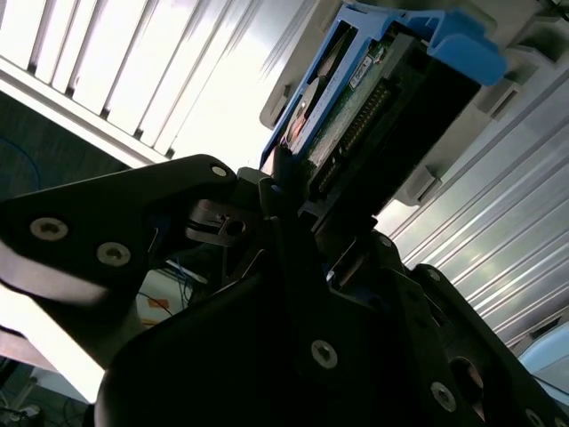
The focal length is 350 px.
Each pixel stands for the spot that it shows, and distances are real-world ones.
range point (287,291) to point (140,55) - 35.2 cm
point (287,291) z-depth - 7.7 cm
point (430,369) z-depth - 7.4 cm
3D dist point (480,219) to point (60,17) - 49.9 cm
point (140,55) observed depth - 34.8 cm
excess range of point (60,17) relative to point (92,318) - 26.5 cm
